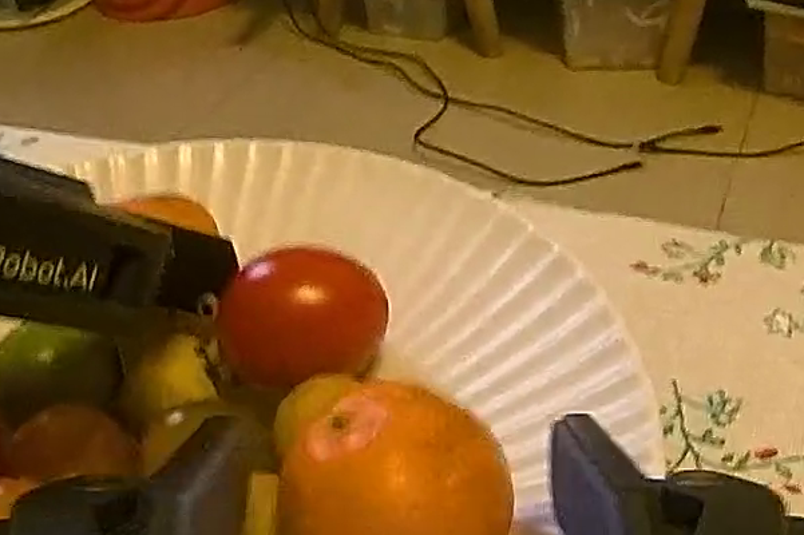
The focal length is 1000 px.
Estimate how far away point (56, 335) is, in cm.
22.2
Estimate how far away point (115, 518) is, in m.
0.100
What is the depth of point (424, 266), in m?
0.243
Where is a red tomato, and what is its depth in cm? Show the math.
Pixel: (305, 313)
Endpoints: (218, 333), (386, 297)
Size in pixels = √((386 − 218)² + (333 − 297)²) = 172 px
Physical size ≈ 3.8 cm
Distance = focal length × physical size ÷ size in pixels = 1000 × 3.8 ÷ 172 = 22.1 cm
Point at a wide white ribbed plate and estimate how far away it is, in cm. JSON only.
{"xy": [498, 320], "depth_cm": 22.4}
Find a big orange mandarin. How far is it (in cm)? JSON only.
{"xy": [393, 488], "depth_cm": 15.4}
